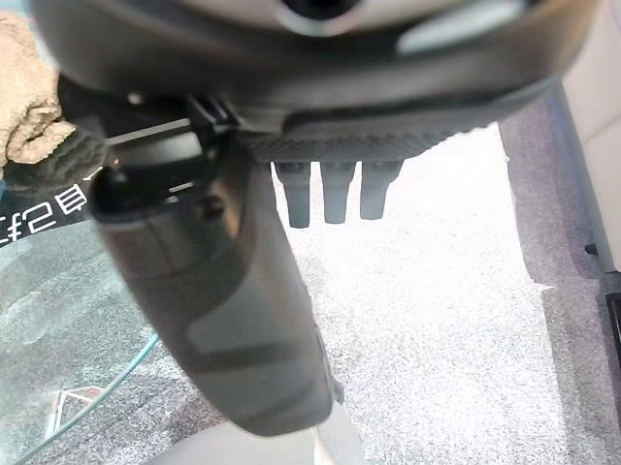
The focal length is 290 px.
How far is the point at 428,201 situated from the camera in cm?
61.7

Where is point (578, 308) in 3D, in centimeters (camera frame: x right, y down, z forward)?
(51.6, 12.7, 55.4)

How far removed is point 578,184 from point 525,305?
321 millimetres

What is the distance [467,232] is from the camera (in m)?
0.596

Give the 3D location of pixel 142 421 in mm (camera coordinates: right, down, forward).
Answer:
(-287, 306, 493)

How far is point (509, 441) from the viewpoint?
18.99 inches

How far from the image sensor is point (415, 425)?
49.1 centimetres

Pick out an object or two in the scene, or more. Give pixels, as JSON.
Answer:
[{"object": "tan cloth", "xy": [29, 108]}]

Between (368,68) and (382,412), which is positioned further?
(382,412)

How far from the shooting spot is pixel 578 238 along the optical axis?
0.602m

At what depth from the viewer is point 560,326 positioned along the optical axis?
541 mm

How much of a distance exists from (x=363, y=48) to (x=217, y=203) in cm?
3.5

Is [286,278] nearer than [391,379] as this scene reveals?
Yes

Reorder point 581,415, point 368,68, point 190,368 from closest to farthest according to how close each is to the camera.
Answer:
1. point 368,68
2. point 190,368
3. point 581,415

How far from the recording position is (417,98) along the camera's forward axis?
5.1 centimetres

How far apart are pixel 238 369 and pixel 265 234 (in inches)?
1.33

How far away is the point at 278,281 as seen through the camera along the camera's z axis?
0.225 ft

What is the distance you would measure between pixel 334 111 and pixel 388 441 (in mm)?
577
